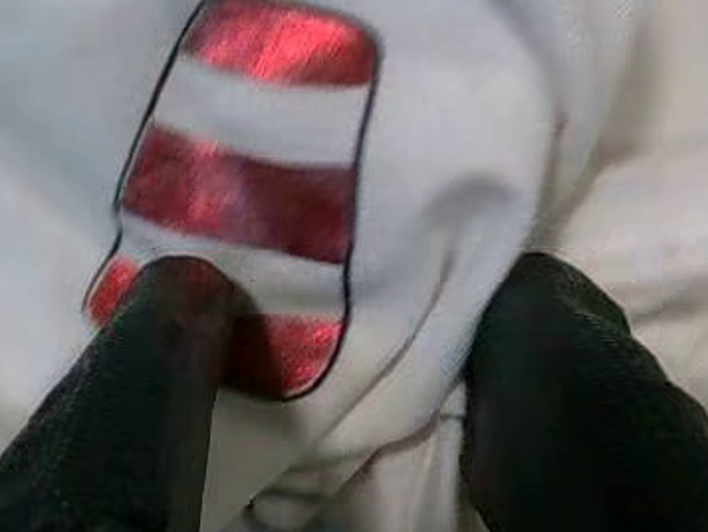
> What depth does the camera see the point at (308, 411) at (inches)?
I'd say 3.9in.
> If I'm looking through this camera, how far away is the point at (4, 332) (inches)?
Its depth is about 4.6in.
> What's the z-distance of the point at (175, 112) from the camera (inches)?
It's roughly 4.2in from the lens.
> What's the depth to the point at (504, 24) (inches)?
3.6in.
